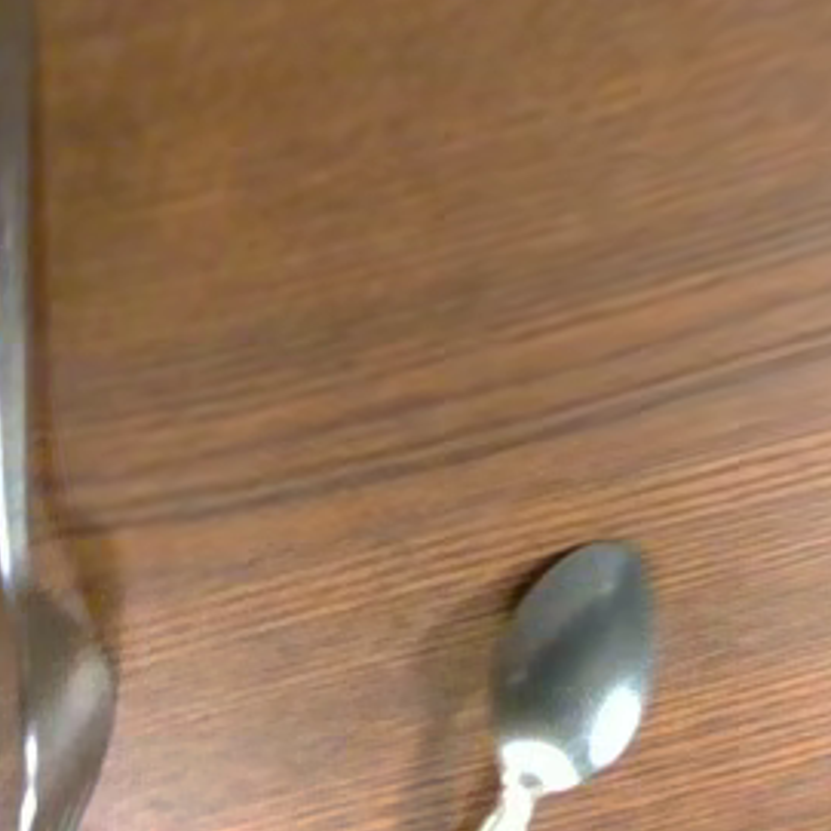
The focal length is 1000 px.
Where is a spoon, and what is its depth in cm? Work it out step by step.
Location: (578, 648)
Edges: (492, 692), (637, 714)
Size in pixels = sqrt((637 - 492)**2 + (714 - 692)**2) = 147 px
Actual size ~ 2.7 cm
Depth = focal length * actual size / size in pixels = 1000 * 2.7 / 147 = 18.4 cm
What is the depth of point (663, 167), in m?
0.18
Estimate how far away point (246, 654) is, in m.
0.19
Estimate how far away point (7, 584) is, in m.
0.19
